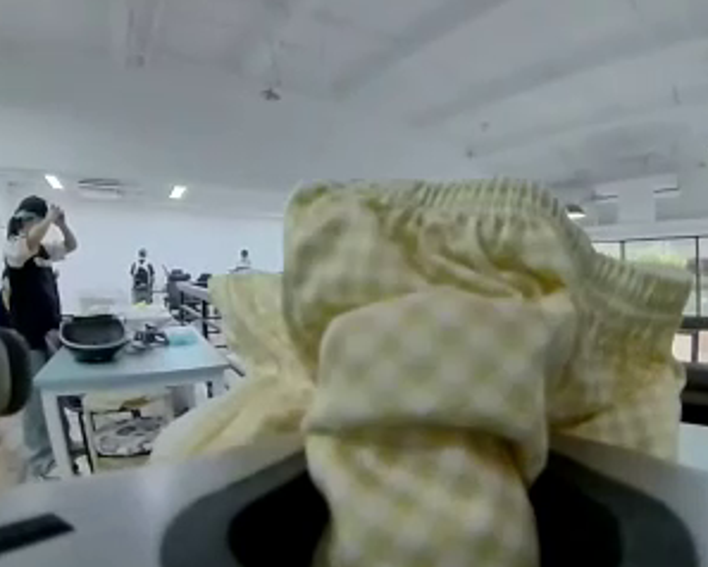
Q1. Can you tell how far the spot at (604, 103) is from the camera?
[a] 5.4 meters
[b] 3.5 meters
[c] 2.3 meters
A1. [b]

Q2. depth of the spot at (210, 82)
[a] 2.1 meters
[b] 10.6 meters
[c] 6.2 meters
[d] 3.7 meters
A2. [d]

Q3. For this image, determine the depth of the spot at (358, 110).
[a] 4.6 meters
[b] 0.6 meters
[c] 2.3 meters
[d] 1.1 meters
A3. [a]

